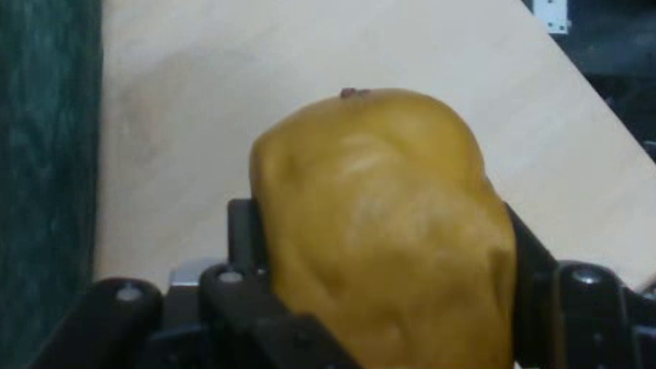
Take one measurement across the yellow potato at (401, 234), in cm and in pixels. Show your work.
True span ≈ 4.4 cm
Endpoints: (264, 234), (514, 234)
Apparent span = 514 - 264 = 250 px
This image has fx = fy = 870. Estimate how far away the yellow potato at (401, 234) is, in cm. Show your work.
Distance from the camera = focal length * true span / apparent span = 870 * 4.4 / 250 = 15.3 cm
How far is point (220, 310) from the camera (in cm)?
12.5
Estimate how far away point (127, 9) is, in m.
0.286
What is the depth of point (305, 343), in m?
0.108
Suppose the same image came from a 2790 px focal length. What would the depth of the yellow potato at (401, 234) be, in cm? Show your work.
Distance from the camera = focal length * true span / apparent span = 2790 * 4.4 / 250 = 49.1 cm
